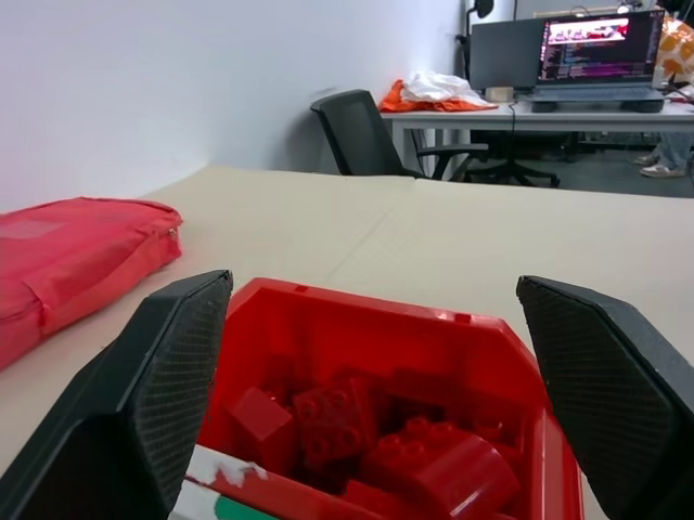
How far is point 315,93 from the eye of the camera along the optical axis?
3.337 feet

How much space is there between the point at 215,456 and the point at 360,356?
9.6 cm

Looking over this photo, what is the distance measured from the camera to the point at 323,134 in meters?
1.060

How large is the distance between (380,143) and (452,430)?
1.133 metres

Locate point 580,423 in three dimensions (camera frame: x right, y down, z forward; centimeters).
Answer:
(4.2, 2.9, 7.7)

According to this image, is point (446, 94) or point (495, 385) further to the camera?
point (446, 94)

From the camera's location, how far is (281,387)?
0.811ft

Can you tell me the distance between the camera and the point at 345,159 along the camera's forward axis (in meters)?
1.036

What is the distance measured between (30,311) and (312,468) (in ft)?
0.845

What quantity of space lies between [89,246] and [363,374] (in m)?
0.295

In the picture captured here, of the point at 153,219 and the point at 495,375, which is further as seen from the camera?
the point at 153,219

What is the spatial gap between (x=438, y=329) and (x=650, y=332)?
5.42 inches

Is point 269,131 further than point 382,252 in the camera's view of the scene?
Yes

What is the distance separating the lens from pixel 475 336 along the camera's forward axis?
0.651 feet

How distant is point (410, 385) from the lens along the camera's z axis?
21.8cm

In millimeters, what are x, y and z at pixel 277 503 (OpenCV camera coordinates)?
(-22, 77, 135)

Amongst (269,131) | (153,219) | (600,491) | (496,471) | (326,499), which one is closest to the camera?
(600,491)

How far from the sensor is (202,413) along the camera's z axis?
80 millimetres

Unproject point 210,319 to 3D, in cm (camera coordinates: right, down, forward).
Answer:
(-2.8, 1.2, 8.7)

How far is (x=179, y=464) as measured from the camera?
7.0 cm

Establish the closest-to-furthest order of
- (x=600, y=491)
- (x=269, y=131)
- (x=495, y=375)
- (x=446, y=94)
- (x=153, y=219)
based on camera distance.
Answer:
1. (x=600, y=491)
2. (x=495, y=375)
3. (x=153, y=219)
4. (x=269, y=131)
5. (x=446, y=94)

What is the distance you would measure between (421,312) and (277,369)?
0.318 feet

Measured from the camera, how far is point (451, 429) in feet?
0.612
